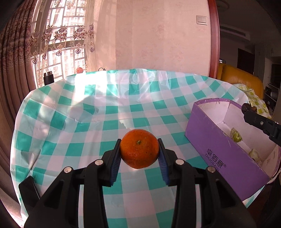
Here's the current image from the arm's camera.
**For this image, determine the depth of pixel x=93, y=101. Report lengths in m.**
It's about 0.48 m away.

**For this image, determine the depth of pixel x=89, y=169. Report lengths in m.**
It's about 0.06 m away.

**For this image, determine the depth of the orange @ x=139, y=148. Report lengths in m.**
It's about 0.09 m away.

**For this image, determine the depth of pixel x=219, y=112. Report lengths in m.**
It's about 0.36 m away.

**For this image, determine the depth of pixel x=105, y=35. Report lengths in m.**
It's about 0.82 m away.

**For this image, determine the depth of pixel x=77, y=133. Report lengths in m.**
It's about 0.34 m away.

